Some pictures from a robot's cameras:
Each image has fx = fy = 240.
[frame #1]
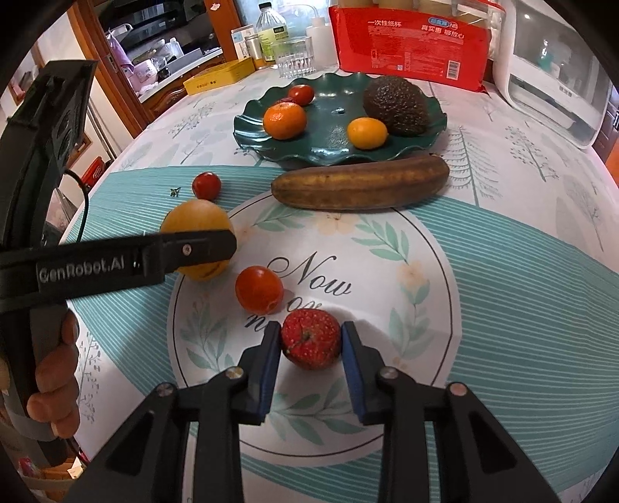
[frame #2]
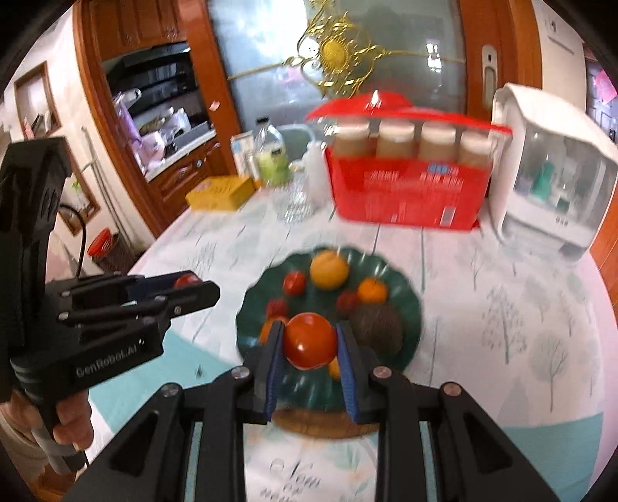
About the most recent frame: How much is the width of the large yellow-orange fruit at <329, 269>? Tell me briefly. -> About 2.1 in.
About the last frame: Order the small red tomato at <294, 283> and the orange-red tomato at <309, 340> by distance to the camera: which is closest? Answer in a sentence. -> Pretty sure it's the orange-red tomato.
